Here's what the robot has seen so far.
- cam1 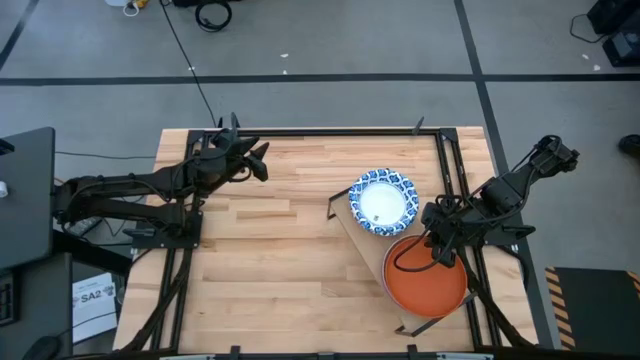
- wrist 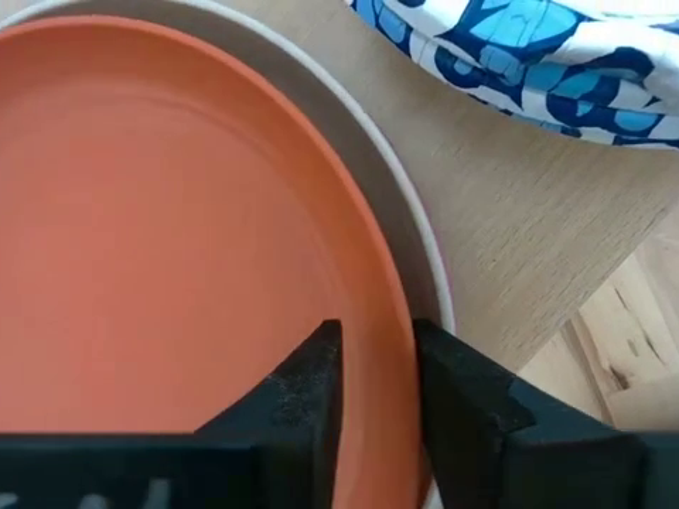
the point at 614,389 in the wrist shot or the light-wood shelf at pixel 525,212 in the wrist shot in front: The light-wood shelf at pixel 525,212 in the wrist shot.
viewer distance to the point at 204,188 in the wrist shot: 5.0 in.
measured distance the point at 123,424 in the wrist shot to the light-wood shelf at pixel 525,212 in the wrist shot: 5.5 in.
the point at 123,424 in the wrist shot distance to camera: 5.5 in.
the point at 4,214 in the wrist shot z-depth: 5.7 in.
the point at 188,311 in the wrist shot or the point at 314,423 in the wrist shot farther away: The point at 188,311 in the wrist shot.
